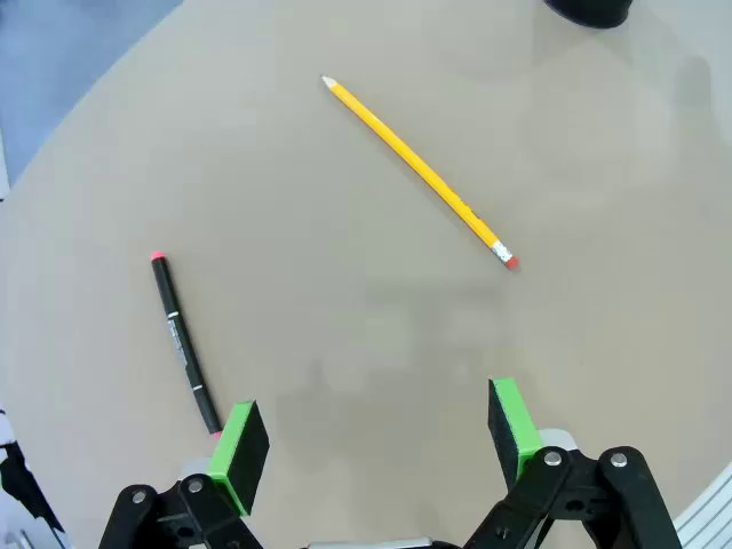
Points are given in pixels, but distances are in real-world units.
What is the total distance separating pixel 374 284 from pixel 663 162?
0.721ft

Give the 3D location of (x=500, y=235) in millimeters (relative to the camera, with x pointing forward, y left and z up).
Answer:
(244, -80, 31)

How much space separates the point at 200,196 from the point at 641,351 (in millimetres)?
318

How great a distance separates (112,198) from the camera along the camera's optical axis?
0.969 ft

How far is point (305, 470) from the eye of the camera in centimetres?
24.9

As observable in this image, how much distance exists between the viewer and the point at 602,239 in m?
0.23

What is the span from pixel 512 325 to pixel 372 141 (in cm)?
14.7

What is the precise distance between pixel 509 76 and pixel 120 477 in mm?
426

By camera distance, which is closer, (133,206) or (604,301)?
(604,301)

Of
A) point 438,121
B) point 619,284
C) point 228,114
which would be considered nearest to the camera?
point 619,284

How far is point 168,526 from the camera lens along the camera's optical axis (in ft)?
0.30

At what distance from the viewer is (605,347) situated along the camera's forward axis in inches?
8.91

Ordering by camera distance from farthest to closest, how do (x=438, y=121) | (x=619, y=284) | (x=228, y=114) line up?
(x=228, y=114) → (x=438, y=121) → (x=619, y=284)

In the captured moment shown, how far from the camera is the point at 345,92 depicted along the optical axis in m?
0.27

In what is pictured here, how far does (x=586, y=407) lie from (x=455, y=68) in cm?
24.1

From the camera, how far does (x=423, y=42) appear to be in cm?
26.4

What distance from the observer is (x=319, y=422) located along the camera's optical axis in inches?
9.86

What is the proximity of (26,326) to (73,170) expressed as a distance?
0.16 metres

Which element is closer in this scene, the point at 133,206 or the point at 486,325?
the point at 486,325

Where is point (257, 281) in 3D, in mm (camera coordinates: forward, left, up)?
(266, 73, 2)

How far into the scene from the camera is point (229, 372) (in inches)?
10.36

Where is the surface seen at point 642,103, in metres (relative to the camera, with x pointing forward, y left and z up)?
(0.234, -0.198, 0.131)
